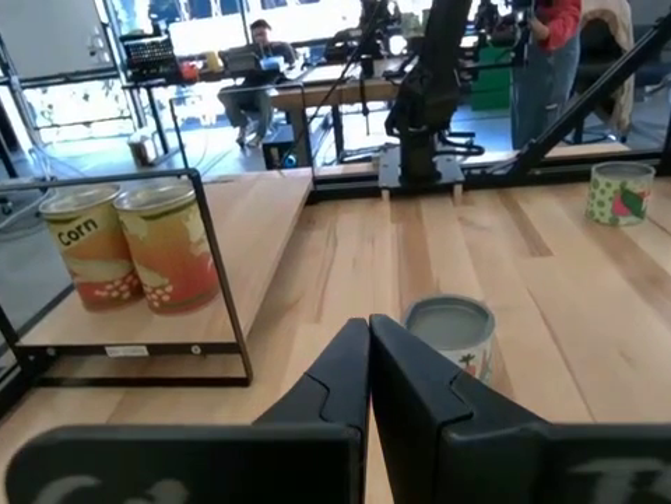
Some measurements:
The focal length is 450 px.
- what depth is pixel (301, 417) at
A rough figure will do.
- 0.06 m
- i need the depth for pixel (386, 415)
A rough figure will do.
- 0.09 m
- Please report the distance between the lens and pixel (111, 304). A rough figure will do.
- 0.40 m
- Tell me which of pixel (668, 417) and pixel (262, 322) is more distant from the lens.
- pixel (262, 322)
